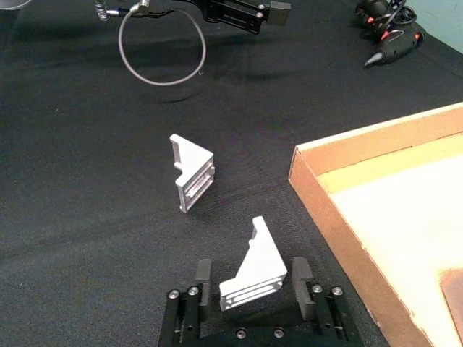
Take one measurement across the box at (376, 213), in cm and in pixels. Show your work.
True span ~ 14.9 cm
Opposite edges: (376, 124), (376, 323)
Span in pixels = 323 - 124 = 199 px
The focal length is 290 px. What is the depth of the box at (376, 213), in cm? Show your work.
Depth = focal length * true span / span in pixels = 290 * 14.9 / 199 = 21.7 cm
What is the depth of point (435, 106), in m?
0.32
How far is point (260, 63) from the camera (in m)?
0.36
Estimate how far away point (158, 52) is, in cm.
37.7
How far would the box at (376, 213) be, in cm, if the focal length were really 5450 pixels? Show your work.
Depth = focal length * true span / span in pixels = 5450 * 14.9 / 199 = 408.1 cm
